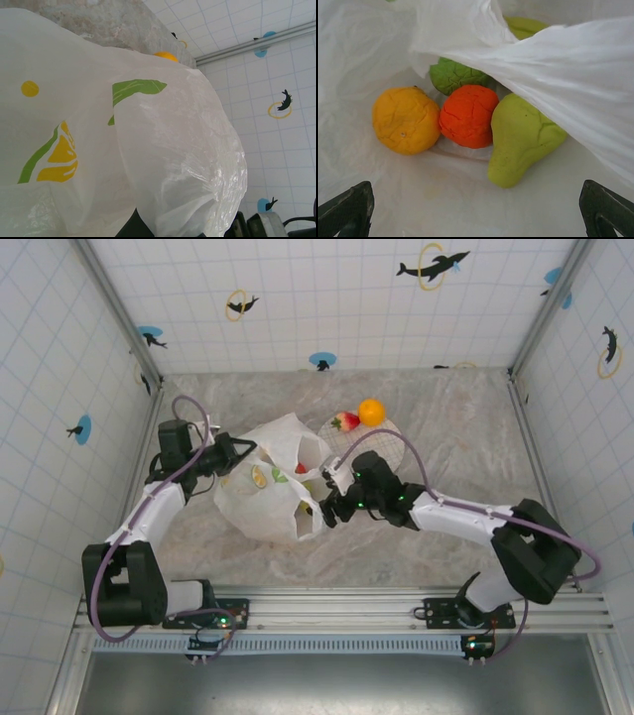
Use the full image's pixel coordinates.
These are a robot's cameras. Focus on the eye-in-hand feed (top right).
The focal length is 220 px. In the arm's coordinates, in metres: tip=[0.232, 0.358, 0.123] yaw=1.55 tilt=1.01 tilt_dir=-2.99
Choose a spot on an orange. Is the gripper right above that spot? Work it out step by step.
Orange: pixel (405, 120)
Spot straight below the gripper: (511, 217)
Offset right in the image ≈ -0.089 m
Offset up in the image ≈ 0.083 m
Image right, in the arm's axes = (cos(yaw), sin(yaw)) = (cos(1.55), sin(1.55)) = (0.021, 1.000)
Image up, in the arm's axes = (-sin(yaw), cos(yaw)) = (-1.000, 0.021)
Move = offset right × image right + offset up × image up = -0.089 × (0.021, 1.000) + 0.083 × (-1.000, 0.021) = (-0.085, -0.087) m
Goal = tip + move = (0.232, 0.358) + (-0.085, -0.087) = (0.147, 0.271) m
Length of the move = √((-0.085)² + (-0.087)²) = 0.122 m
Lined up (within 0.02 m)? 0.122 ≥ 0.02, so no
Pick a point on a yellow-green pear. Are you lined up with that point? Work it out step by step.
Yellow-green pear: pixel (520, 136)
Spot straight below the gripper: (511, 217)
Offset right in the image ≈ 0.018 m
Offset up in the image ≈ 0.048 m
Image right, in the arm's axes = (cos(yaw), sin(yaw)) = (cos(1.55), sin(1.55)) = (0.021, 1.000)
Image up, in the arm's axes = (-sin(yaw), cos(yaw)) = (-1.000, 0.021)
Move = offset right × image right + offset up × image up = 0.018 × (0.021, 1.000) + 0.048 × (-1.000, 0.021) = (-0.048, 0.019) m
Goal = tip + move = (0.232, 0.358) + (-0.048, 0.019) = (0.184, 0.377) m
Length of the move = √((-0.048)² + 0.019²) = 0.052 m
Lined up (within 0.02 m)? 0.052 ≥ 0.02, so no
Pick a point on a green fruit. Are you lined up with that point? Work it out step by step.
Green fruit: pixel (453, 75)
Spot straight below the gripper: (511, 217)
Offset right in the image ≈ -0.044 m
Offset up in the image ≈ 0.131 m
Image right, in the arm's axes = (cos(yaw), sin(yaw)) = (cos(1.55), sin(1.55)) = (0.021, 1.000)
Image up, in the arm's axes = (-sin(yaw), cos(yaw)) = (-1.000, 0.021)
Move = offset right × image right + offset up × image up = -0.044 × (0.021, 1.000) + 0.131 × (-1.000, 0.021) = (-0.132, -0.041) m
Goal = tip + move = (0.232, 0.358) + (-0.132, -0.041) = (0.100, 0.317) m
Length of the move = √((-0.132)² + (-0.041)²) = 0.138 m
Lined up (within 0.02 m)? 0.138 ≥ 0.02, so no
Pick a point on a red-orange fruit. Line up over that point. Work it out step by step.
Red-orange fruit: pixel (467, 116)
Spot straight below the gripper: (511, 217)
Offset right in the image ≈ -0.028 m
Offset up in the image ≈ 0.080 m
Image right, in the arm's axes = (cos(yaw), sin(yaw)) = (cos(1.55), sin(1.55)) = (0.021, 1.000)
Image up, in the arm's axes = (-sin(yaw), cos(yaw)) = (-1.000, 0.021)
Move = offset right × image right + offset up × image up = -0.028 × (0.021, 1.000) + 0.080 × (-1.000, 0.021) = (-0.081, -0.026) m
Goal = tip + move = (0.232, 0.358) + (-0.081, -0.026) = (0.151, 0.332) m
Length of the move = √((-0.081)² + (-0.026)²) = 0.085 m
Already lined up (within 0.02 m)? 0.085 ≥ 0.02, so no
